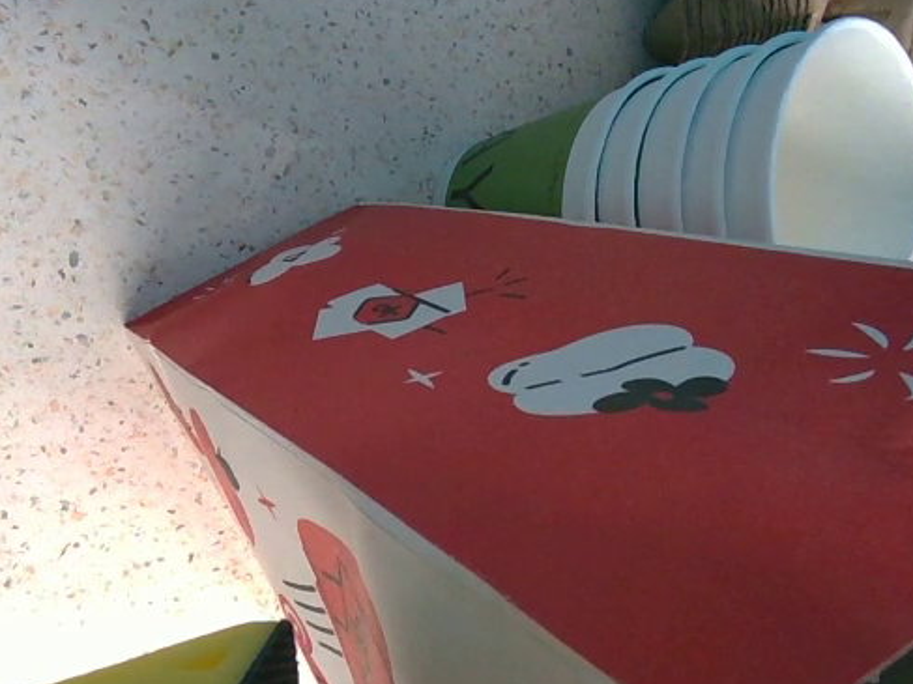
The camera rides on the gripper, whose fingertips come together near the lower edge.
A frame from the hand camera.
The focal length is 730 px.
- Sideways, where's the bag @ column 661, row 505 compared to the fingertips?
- 2.6 centimetres right.
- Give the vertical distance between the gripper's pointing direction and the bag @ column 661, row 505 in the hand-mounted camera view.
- 2.5 centimetres up.
